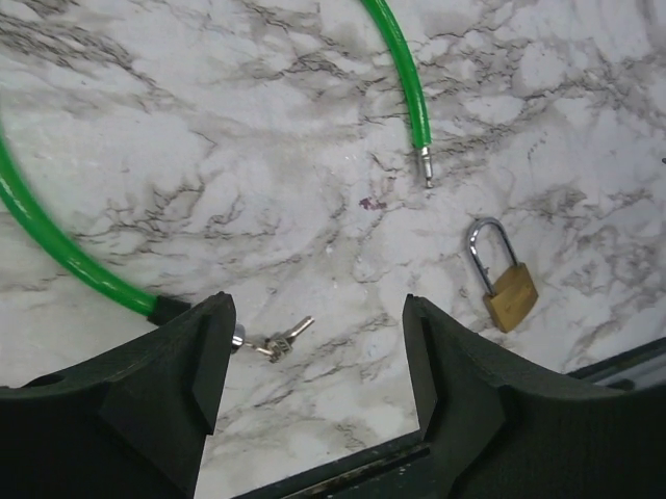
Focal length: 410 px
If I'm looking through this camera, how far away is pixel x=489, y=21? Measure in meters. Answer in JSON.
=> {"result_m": 0.351}
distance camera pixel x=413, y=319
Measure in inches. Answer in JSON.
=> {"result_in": 5.2}
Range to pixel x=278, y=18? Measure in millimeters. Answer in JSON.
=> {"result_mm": 265}
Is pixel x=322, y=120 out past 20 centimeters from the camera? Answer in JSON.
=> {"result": true}
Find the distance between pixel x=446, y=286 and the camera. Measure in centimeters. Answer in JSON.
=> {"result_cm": 36.7}
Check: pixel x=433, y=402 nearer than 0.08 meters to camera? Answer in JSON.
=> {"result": false}
